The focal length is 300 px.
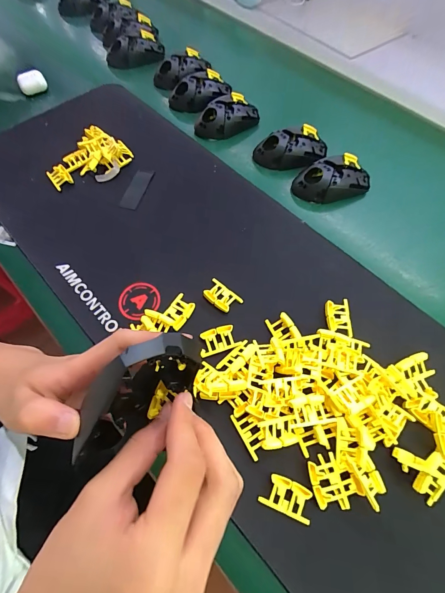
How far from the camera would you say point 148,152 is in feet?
1.514

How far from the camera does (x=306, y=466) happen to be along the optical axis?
0.277 m

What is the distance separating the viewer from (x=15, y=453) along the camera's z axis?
0.350 m

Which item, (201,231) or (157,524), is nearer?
(157,524)

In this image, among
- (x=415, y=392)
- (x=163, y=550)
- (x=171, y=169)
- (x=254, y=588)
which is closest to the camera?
(x=163, y=550)

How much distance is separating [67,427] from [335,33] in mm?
867

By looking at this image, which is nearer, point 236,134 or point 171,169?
point 171,169

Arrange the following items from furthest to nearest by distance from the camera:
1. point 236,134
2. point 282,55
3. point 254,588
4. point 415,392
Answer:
point 282,55 → point 236,134 → point 415,392 → point 254,588

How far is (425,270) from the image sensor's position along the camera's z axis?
0.587 metres

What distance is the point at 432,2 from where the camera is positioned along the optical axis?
59.3 centimetres

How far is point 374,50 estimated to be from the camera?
69.1 cm

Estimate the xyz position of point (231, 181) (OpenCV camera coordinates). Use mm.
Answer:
(13, -170, 450)

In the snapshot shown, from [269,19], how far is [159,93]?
376 millimetres

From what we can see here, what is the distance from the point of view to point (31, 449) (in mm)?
369

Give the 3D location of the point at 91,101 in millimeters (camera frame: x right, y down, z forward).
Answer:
(-225, -336, 523)

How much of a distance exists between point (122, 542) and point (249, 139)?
1.791 feet

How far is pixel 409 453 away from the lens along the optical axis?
27.9 centimetres

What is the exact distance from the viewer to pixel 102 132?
1.526ft

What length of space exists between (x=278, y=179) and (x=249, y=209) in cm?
8.7

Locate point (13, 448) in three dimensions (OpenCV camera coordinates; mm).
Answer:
(-243, 177, 354)

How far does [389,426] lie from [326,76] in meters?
0.664

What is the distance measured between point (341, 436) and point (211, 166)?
0.394 metres
